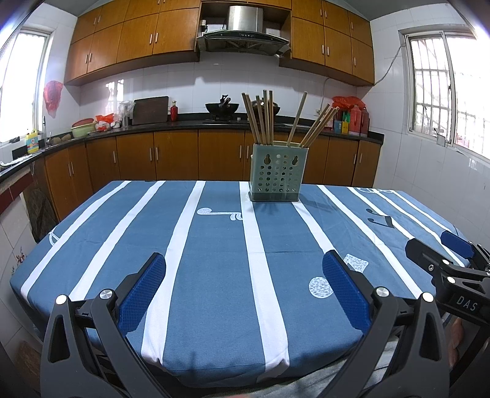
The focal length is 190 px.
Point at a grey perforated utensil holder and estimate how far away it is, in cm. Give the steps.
Location: (278, 165)
Endpoints: (250, 170), (303, 173)
Apparent size = sqrt((303 - 250)**2 + (173 - 170)**2) = 53 px
Physical size ~ 13.2 cm
Depth = focal length * physical size / apparent size = 190 * 13.2 / 53 = 47.3 cm
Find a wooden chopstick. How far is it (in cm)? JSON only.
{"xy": [259, 105], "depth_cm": 34.3}
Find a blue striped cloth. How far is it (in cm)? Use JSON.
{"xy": [244, 307], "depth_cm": 20.0}
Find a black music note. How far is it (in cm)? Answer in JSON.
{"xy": [388, 221], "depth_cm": 39.9}
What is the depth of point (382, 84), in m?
1.42
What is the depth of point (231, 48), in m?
1.49
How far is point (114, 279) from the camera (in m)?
0.21
